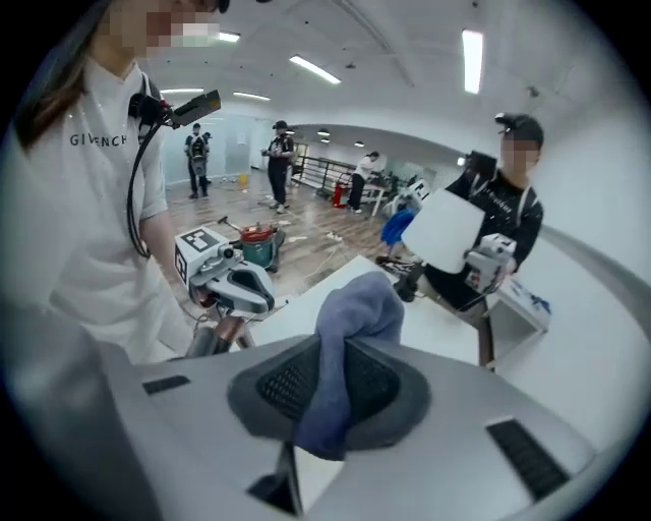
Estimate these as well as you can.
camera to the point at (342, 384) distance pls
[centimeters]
Approx. 8.7 centimeters.

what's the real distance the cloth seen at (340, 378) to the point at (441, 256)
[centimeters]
Approx. 38.6 centimeters.

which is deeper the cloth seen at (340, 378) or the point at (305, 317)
The point at (305, 317).

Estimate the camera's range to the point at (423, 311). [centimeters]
Approx. 49.1 centimeters.

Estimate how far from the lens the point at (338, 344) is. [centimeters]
Approx. 9.1 centimeters.

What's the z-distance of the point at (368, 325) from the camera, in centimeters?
Approx. 9.9 centimeters.

